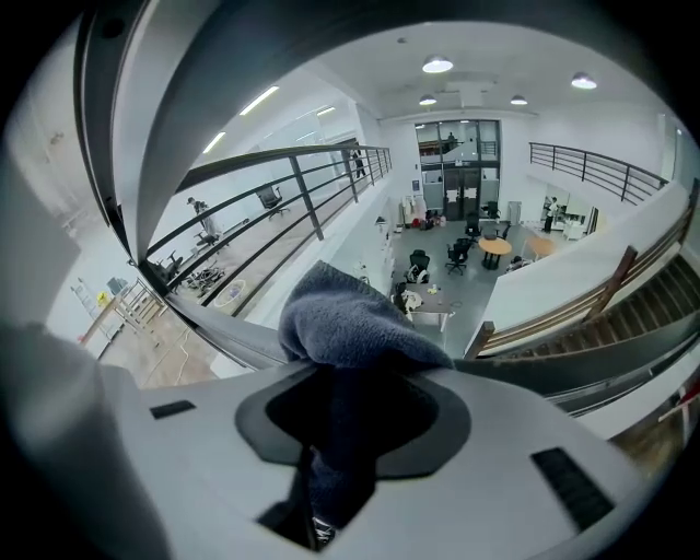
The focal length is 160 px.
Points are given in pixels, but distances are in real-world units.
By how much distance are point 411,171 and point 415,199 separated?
131.8cm

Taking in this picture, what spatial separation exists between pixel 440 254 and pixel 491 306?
414.8 cm

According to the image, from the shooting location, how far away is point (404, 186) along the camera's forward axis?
272.29 inches

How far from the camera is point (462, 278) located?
4.523 metres

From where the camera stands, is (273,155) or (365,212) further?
(365,212)

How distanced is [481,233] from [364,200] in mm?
5354

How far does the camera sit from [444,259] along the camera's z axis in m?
5.382

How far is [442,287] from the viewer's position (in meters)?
4.479

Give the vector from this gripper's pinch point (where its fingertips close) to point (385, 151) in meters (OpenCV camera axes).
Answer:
(1.418, -5.042, 5.555)

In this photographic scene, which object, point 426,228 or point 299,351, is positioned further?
point 426,228

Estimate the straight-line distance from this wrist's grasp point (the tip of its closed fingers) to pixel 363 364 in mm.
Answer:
22

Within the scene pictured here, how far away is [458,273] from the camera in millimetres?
4691

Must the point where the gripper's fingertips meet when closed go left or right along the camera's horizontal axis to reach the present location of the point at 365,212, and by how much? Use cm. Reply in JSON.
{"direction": "right", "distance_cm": 22.5}

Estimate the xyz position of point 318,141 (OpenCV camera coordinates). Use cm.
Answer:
(-92.8, -393.1, 402.9)

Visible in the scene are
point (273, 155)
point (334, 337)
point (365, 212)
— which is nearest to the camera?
point (334, 337)

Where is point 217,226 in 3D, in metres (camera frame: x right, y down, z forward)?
(-3.424, -1.245, 3.478)

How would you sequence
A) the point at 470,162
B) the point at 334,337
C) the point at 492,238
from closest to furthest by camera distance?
1. the point at 334,337
2. the point at 492,238
3. the point at 470,162

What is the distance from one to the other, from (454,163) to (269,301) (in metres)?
8.605

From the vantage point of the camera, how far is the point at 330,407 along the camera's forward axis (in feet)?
0.319

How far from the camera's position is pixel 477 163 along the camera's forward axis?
5.306 meters

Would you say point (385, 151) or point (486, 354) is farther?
point (385, 151)

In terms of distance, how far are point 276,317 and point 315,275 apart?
1025mm

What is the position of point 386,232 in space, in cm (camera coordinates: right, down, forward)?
(109.3, -130.0, 483.8)

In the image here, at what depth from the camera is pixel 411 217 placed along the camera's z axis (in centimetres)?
763.7

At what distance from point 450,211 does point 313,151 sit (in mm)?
7877

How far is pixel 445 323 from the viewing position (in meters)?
3.361

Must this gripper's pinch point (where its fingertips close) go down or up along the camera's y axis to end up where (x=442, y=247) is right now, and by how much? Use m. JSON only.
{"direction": "up", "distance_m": 1.135}
